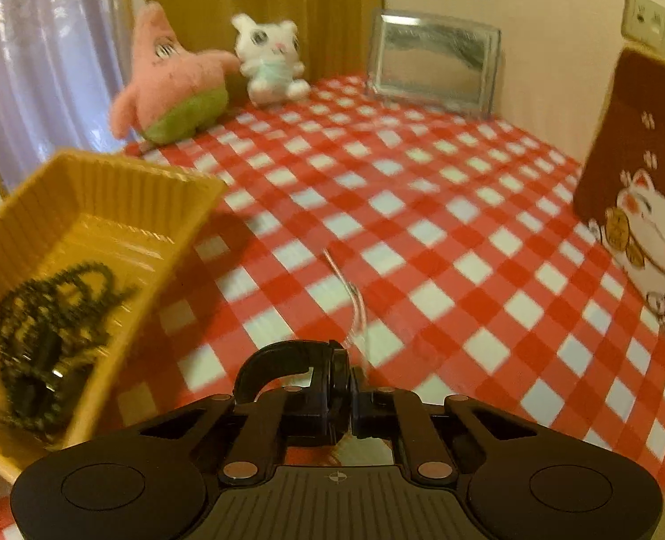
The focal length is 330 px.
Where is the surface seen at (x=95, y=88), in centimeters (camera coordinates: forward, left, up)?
(92.0, 93.7, 74.3)

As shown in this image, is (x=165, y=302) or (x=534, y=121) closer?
(x=165, y=302)

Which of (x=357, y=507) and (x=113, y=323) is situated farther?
(x=113, y=323)

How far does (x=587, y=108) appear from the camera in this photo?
35.9cm

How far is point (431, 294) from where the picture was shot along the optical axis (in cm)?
24.2

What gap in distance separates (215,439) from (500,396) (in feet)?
0.597

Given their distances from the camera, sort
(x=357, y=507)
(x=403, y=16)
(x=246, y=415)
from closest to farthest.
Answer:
(x=357, y=507)
(x=246, y=415)
(x=403, y=16)

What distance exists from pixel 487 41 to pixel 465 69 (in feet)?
0.229

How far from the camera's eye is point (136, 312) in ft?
0.558

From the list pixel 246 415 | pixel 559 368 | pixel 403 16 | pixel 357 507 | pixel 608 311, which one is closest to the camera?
pixel 357 507

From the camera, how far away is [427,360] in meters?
0.205

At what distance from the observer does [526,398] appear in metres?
0.178

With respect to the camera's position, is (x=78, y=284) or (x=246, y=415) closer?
(x=246, y=415)

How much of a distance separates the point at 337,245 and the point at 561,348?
0.659 ft

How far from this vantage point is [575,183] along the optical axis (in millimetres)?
366

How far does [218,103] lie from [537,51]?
0.532m

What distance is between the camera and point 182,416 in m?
0.073

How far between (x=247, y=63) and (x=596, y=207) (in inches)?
21.65

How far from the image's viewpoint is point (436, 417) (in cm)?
7.9

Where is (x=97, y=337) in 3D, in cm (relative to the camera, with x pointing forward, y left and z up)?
(20.6, 18.2, -4.8)

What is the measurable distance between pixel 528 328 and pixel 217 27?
642 mm

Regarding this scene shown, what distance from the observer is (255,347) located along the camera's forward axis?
0.218 meters

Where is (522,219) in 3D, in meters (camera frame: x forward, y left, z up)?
(0.303, -0.197, 0.056)
